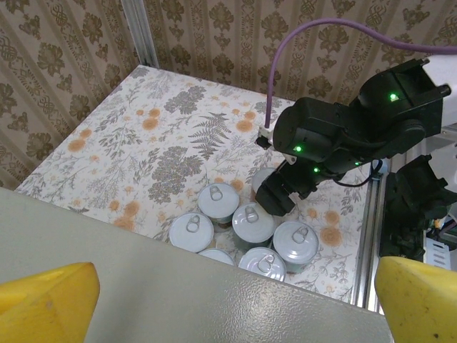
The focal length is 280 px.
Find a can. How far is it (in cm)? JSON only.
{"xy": [262, 261], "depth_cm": 43.6}
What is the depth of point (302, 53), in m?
0.693
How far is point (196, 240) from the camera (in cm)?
46.1
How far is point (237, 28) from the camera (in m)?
0.710
